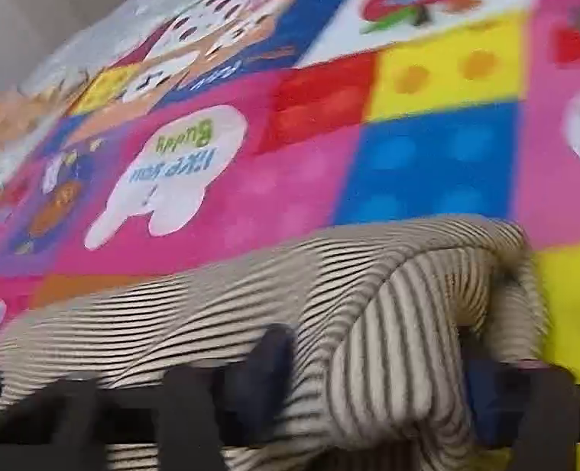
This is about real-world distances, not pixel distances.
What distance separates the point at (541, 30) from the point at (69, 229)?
41.1 cm
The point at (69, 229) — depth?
48.9 cm
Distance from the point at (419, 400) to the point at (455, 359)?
1.6 cm
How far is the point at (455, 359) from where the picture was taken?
11.2 cm
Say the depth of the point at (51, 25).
174.5 cm
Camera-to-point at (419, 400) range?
10.2 cm
